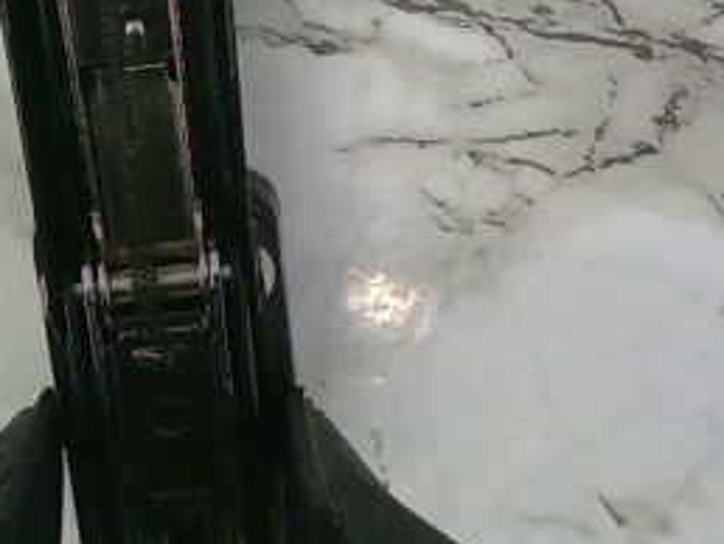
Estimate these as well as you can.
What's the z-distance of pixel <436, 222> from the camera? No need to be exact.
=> 0.15 metres.
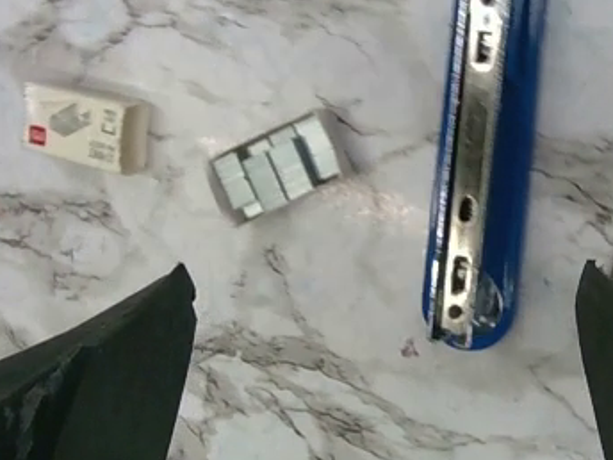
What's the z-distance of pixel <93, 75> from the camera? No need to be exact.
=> 0.33 metres.
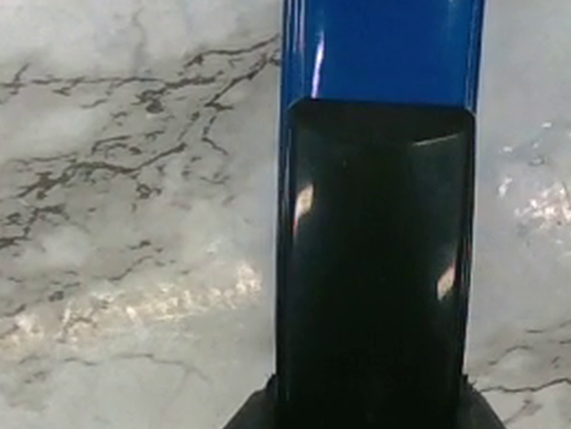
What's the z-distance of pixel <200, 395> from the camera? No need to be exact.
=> 0.18 metres.
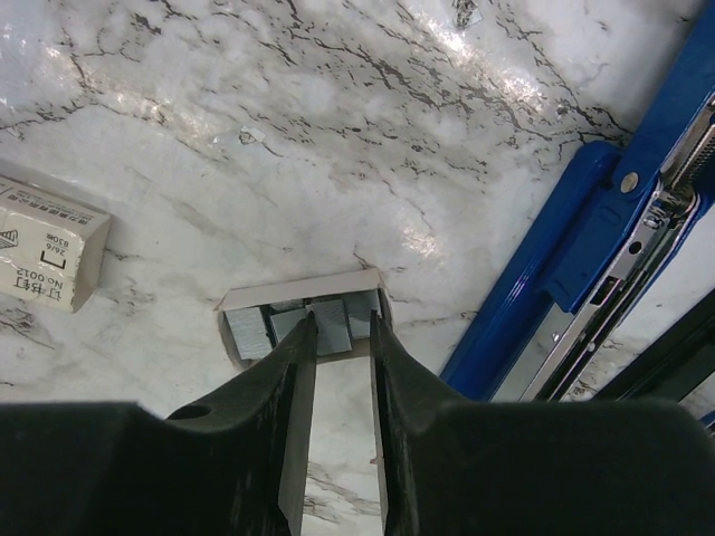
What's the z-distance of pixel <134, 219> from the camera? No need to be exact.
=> 0.14 metres.
